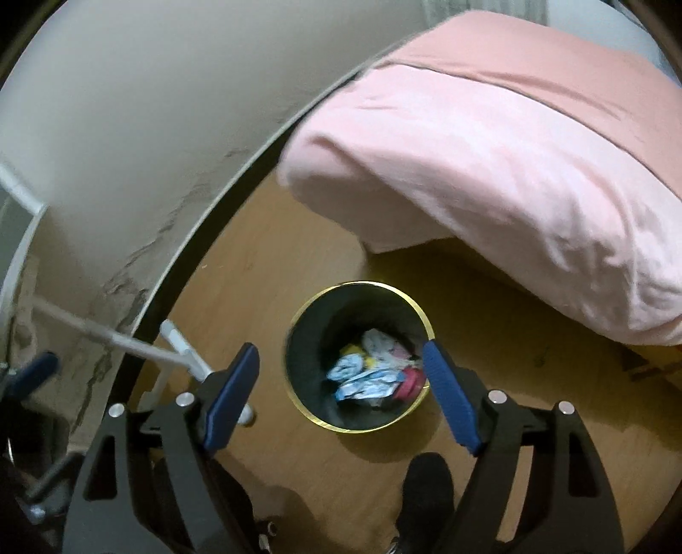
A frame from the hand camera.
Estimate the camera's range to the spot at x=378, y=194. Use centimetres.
30.9
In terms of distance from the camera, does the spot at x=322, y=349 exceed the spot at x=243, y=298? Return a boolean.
false
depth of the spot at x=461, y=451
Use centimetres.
46.6
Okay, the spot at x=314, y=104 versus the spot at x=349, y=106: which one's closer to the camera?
spot at x=349, y=106
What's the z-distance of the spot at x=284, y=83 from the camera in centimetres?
87.0
